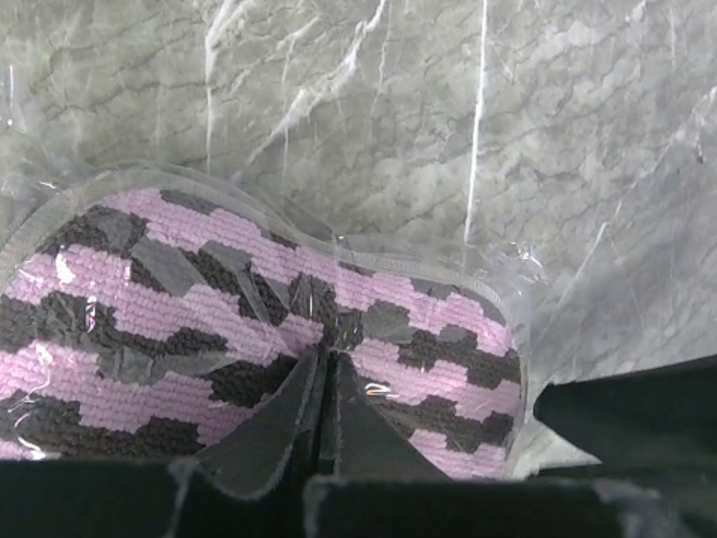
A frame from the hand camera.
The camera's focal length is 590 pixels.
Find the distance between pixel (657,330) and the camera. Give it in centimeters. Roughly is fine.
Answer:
31 centimeters
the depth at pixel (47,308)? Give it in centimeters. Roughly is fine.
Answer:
12 centimeters
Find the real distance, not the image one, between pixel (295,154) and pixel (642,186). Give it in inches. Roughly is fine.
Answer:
7 inches
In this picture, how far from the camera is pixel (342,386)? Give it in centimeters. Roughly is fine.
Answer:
11 centimeters
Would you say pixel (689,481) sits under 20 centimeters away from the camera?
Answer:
Yes
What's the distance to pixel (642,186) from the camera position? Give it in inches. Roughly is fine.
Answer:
11 inches
